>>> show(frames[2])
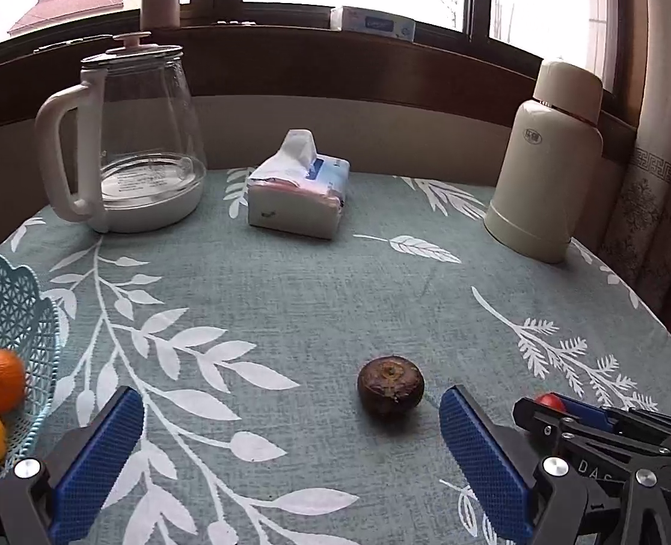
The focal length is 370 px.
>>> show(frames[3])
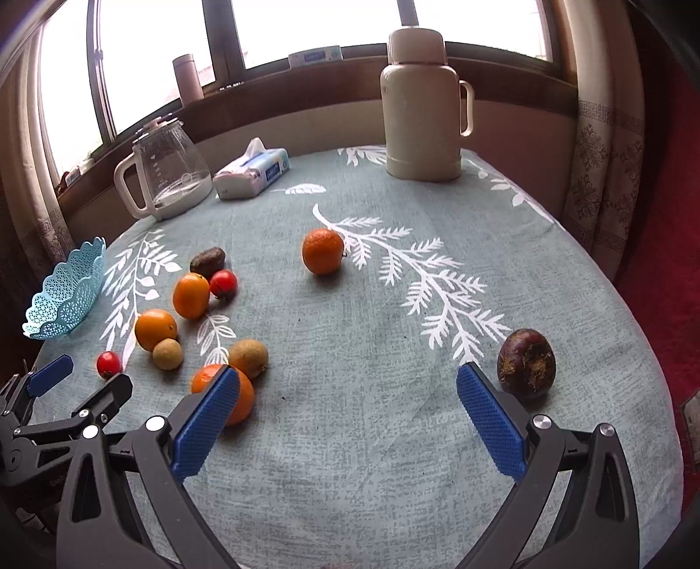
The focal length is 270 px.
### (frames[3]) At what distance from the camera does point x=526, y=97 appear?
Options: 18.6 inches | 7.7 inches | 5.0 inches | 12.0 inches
18.6 inches

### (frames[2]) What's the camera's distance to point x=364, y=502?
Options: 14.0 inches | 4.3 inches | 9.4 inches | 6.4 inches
6.4 inches

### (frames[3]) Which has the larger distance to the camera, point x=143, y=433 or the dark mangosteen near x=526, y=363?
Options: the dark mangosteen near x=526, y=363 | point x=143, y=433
the dark mangosteen near x=526, y=363

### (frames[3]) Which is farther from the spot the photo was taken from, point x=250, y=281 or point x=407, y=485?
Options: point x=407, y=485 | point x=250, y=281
point x=250, y=281

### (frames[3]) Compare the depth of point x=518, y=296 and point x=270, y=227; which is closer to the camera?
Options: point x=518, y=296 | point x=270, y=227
point x=518, y=296

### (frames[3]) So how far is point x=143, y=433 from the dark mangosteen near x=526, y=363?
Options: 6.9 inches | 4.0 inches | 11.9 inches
6.9 inches

